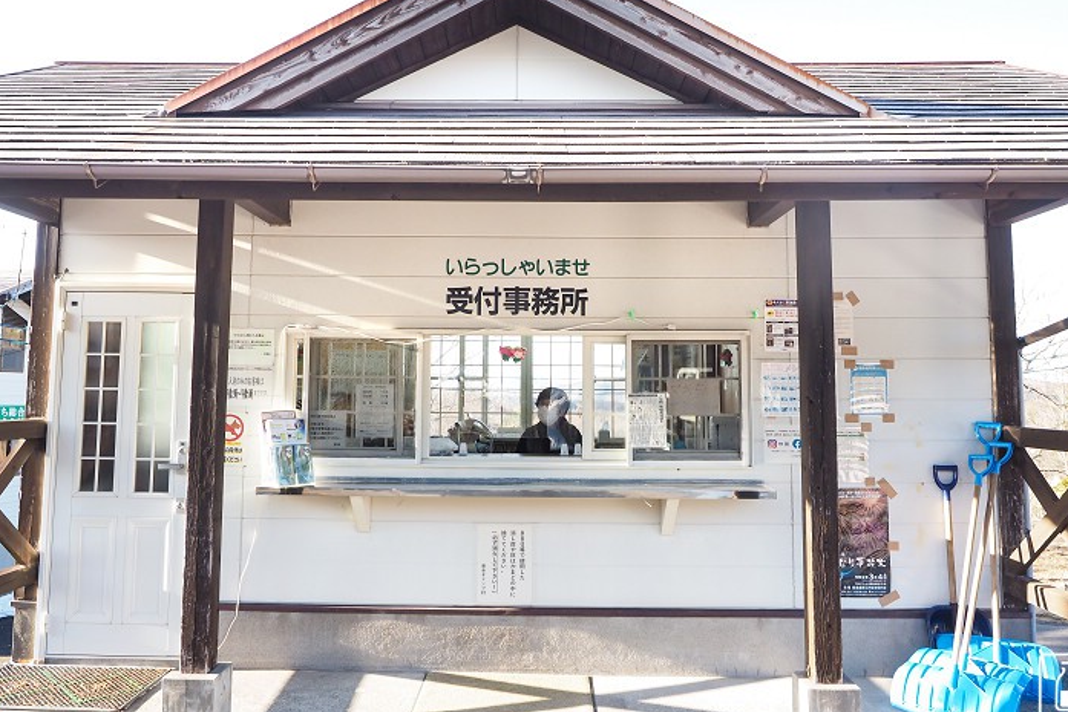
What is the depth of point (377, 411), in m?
5.414
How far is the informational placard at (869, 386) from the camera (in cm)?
533.6
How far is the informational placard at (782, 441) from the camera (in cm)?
527.3
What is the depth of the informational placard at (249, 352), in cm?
540.2
